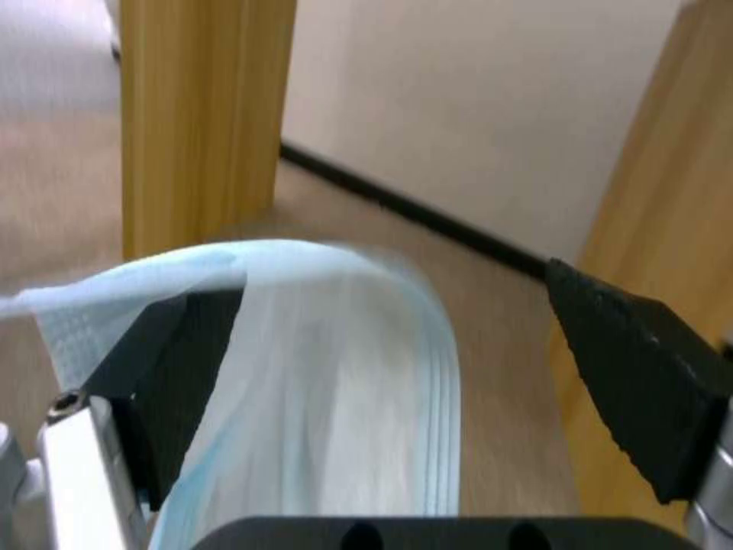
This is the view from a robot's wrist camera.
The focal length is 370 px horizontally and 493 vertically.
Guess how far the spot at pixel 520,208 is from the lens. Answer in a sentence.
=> The estimated depth of the spot at pixel 520,208 from the camera is 98.9 centimeters.
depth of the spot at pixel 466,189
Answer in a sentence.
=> From the lens, the spot at pixel 466,189 is about 102.6 centimeters away.
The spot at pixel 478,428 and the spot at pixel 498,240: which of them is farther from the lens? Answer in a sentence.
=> Of the spot at pixel 478,428 and the spot at pixel 498,240, the one with the larger depth is the spot at pixel 498,240.
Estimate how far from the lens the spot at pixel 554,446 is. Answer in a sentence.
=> The range from the camera to the spot at pixel 554,446 is 53.2 centimeters.
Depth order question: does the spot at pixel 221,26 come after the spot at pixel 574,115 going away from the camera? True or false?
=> False.
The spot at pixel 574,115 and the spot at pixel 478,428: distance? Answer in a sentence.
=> The spot at pixel 574,115 and the spot at pixel 478,428 are 68.7 centimeters apart.
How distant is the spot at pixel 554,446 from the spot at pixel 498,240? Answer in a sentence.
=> As the crow flies, the spot at pixel 498,240 to the spot at pixel 554,446 is 56.5 centimeters.
